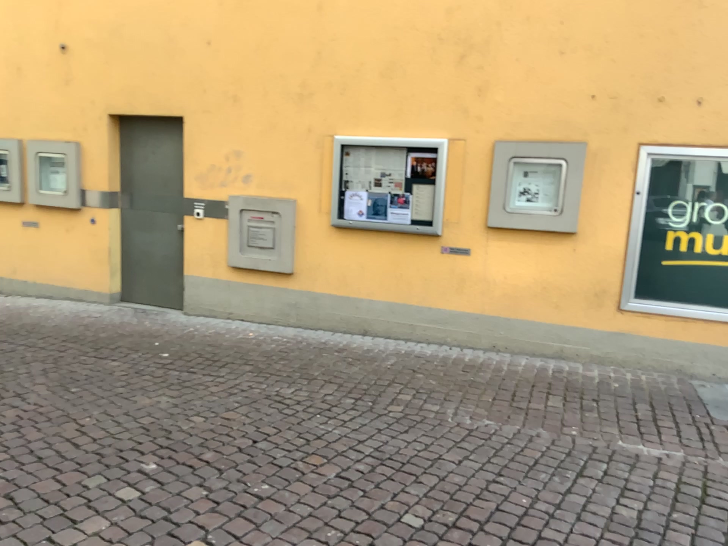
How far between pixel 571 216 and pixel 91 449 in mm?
3902

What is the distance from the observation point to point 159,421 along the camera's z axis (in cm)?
357

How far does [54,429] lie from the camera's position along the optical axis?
334cm

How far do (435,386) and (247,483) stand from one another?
1.95m

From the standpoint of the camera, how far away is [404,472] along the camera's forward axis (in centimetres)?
306

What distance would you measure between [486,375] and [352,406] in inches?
50.3

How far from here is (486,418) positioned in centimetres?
385

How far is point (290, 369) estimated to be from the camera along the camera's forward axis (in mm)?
4867

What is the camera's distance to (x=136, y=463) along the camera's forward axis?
298 centimetres

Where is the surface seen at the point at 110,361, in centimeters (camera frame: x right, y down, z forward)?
(-202, 72, 491)

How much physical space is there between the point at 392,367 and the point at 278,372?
94 centimetres

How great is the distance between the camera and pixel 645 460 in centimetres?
331

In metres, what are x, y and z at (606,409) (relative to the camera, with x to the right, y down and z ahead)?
(1.66, 0.91, 4.02)

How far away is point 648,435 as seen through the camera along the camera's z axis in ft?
12.0

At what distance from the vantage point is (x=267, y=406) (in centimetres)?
393

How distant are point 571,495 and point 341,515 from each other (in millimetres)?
1138

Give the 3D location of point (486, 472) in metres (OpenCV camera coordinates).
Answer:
(0.66, 1.03, 3.10)
